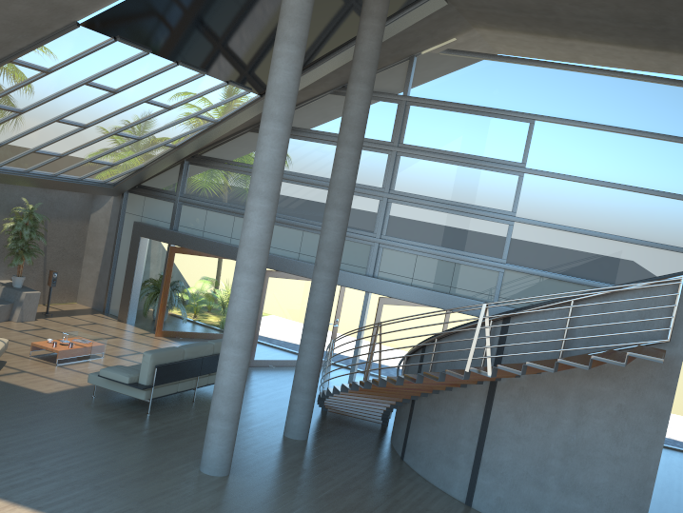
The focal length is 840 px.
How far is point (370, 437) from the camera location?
13.4 metres

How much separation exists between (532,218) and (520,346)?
5179 millimetres

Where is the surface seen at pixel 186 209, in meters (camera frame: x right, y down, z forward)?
(-3.36, -1.01, 18.45)

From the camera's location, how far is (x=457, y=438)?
1126 cm

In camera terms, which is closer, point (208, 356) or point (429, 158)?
point (208, 356)

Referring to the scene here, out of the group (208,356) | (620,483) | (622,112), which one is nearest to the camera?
(620,483)

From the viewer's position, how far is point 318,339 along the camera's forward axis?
1242 cm

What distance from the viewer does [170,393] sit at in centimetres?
1299

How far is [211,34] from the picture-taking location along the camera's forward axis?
495 inches

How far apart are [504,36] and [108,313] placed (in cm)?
1081

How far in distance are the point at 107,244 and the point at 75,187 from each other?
7.28 feet

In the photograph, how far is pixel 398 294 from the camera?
15815mm

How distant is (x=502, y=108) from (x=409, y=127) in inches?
70.2

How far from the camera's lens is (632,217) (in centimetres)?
1481

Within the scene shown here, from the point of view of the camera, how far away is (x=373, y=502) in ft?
34.3

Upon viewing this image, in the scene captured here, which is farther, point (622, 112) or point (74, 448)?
point (622, 112)

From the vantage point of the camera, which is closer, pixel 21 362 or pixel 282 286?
pixel 21 362

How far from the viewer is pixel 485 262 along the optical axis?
15.5m

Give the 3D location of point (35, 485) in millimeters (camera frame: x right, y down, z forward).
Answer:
(-3296, 2472, 9086)

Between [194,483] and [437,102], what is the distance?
28.9 feet

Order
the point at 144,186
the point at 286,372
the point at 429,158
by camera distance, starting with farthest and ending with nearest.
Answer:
the point at 144,186
the point at 286,372
the point at 429,158

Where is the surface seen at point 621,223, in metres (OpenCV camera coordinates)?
(4.95, -0.59, 14.86)

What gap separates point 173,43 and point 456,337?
19.5 ft
